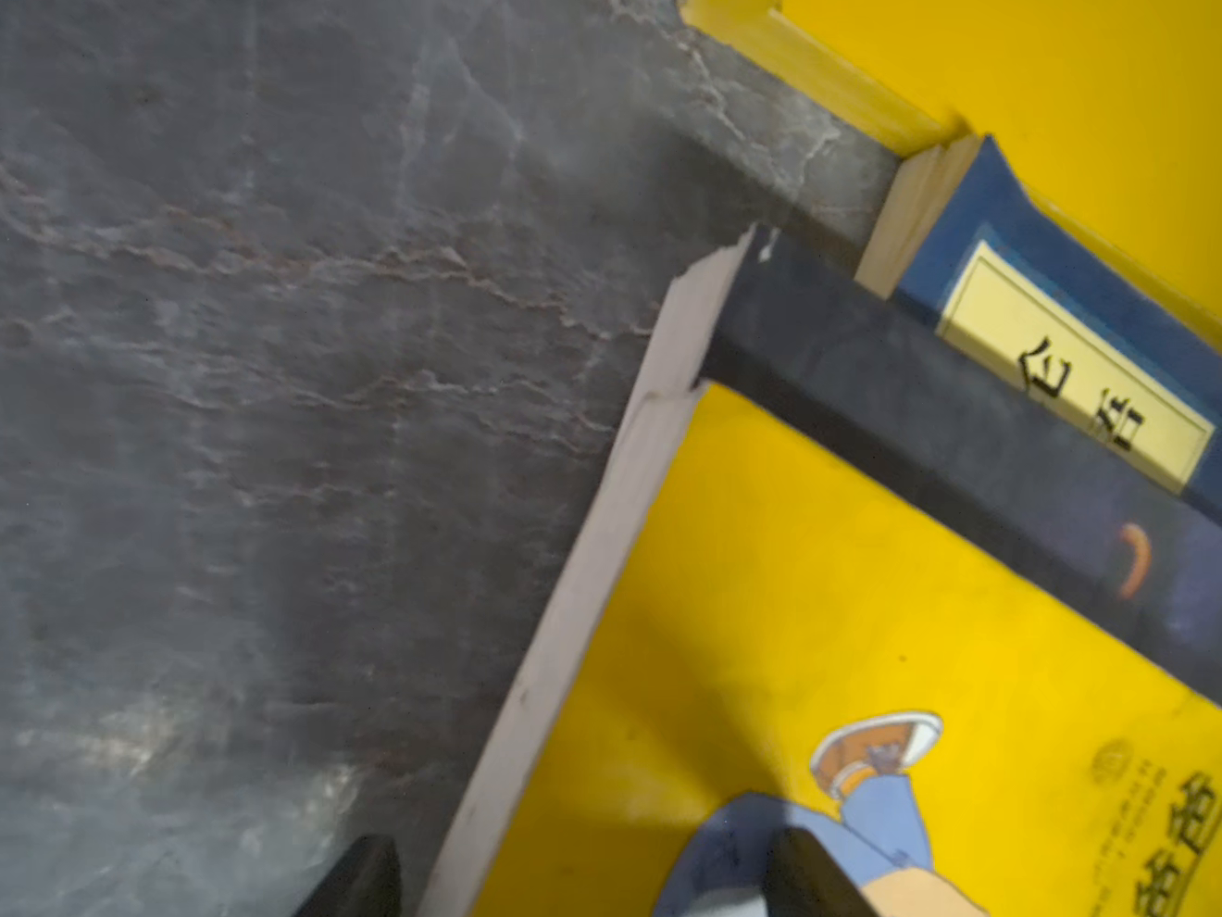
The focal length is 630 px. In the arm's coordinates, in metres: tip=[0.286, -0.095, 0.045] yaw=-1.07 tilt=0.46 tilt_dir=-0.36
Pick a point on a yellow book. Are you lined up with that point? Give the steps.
Yellow book: at (1111, 866)
Where the gripper would land: (568, 870)
Gap right in the picture ≈ 0.099 m
Gap up in the picture ≈ -0.013 m
Picture right, in the arm's axes = (cos(yaw), sin(yaw)) = (cos(-1.07), sin(-1.07)) = (0.480, -0.877)
Picture up, in the arm's axes = (-sin(yaw), cos(yaw)) = (0.877, 0.480)
Move = gap right × picture right + gap up × picture up = 0.099 × (0.480, -0.877) + (-0.013) × (0.877, 0.480) = (0.036, -0.093) m
Goal = tip + move = (0.286, -0.095) + (0.036, -0.093) = (0.322, -0.188) m
Distance to move = √(0.036² + (-0.093)²) = 0.100 m
Lined up (within 0.02 m)? 0.100 ≥ 0.02, so no
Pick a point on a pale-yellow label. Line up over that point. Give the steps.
Pale-yellow label: at (1006, 322)
Where the gripper would land: (568, 870)
Gap right in the picture ≈ 0.097 m
Gap up in the picture ≈ 0.080 m
Picture right, in the arm's axes = (cos(yaw), sin(yaw)) = (cos(-1.07), sin(-1.07)) = (0.480, -0.877)
Picture up, in the arm's axes = (-sin(yaw), cos(yaw)) = (0.877, 0.480)
Move = gap right × picture right + gap up × picture up = 0.097 × (0.480, -0.877) + 0.080 × (0.877, 0.480) = (0.117, -0.047) m
Goal = tip + move = (0.286, -0.095) + (0.117, -0.047) = (0.403, -0.142) m
Distance to move = √(0.117² + (-0.047)²) = 0.126 m
Already lined up (within 0.02 m)? 0.126 ≥ 0.02, so no
